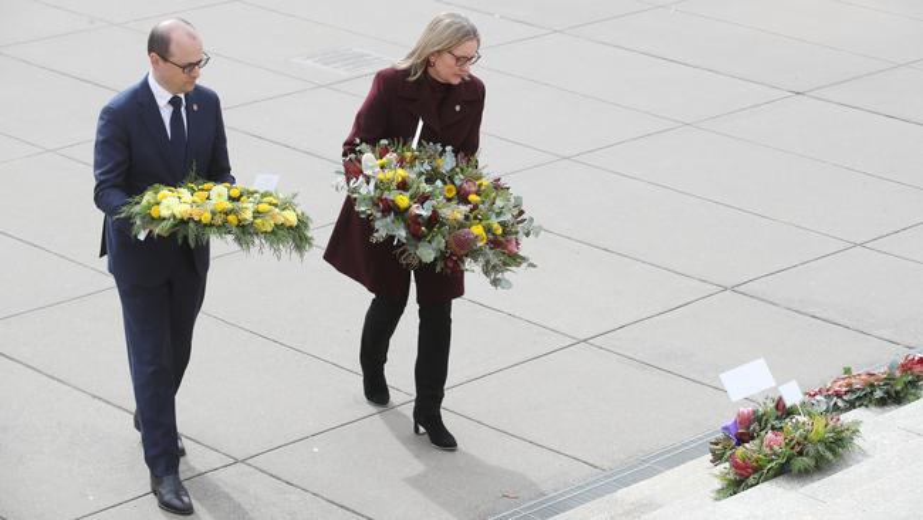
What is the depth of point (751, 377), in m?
12.375
